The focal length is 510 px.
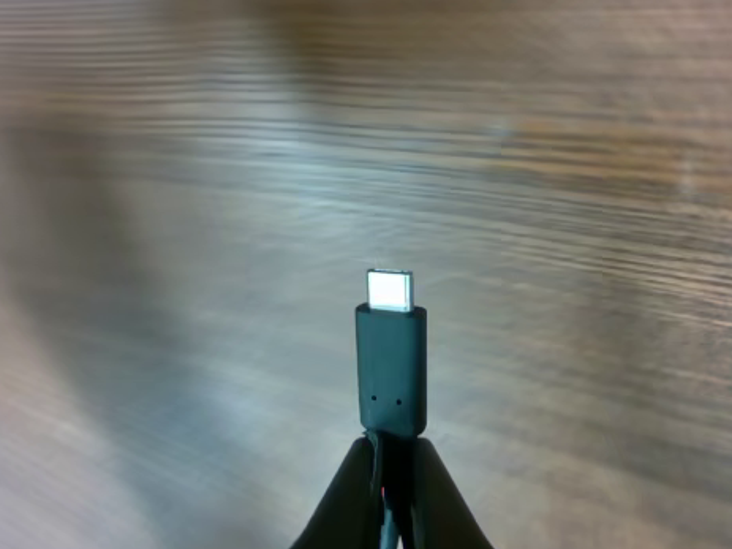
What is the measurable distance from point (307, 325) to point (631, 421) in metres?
0.104

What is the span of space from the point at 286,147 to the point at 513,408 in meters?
0.109

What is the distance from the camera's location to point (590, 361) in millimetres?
137

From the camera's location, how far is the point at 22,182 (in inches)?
9.23

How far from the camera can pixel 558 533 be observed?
0.492 feet

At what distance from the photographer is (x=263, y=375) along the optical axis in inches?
7.51

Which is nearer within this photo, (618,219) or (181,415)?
(618,219)

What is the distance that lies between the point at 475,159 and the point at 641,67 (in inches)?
1.82

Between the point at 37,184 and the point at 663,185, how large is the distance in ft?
0.795

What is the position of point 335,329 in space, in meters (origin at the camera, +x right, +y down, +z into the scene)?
(-0.010, 0.019, 0.173)

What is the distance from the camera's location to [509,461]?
0.502 feet

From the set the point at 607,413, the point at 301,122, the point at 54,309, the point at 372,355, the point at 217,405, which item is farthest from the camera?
the point at 54,309

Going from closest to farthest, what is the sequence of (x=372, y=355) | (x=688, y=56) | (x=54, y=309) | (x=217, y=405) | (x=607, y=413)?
(x=372, y=355) → (x=688, y=56) → (x=607, y=413) → (x=217, y=405) → (x=54, y=309)

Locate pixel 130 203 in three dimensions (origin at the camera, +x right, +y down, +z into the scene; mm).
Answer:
(-92, -28, 206)

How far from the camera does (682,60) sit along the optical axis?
4.58 inches

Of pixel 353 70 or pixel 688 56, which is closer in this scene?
pixel 688 56

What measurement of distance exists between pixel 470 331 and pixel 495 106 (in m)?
0.064

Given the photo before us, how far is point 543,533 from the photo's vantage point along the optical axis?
0.152 m

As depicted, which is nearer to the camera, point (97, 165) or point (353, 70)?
point (353, 70)

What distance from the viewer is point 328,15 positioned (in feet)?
0.509

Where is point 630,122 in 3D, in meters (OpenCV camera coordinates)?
(0.066, -0.038, 0.123)

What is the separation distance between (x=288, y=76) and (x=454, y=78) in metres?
0.055

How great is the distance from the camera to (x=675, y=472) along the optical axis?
132mm
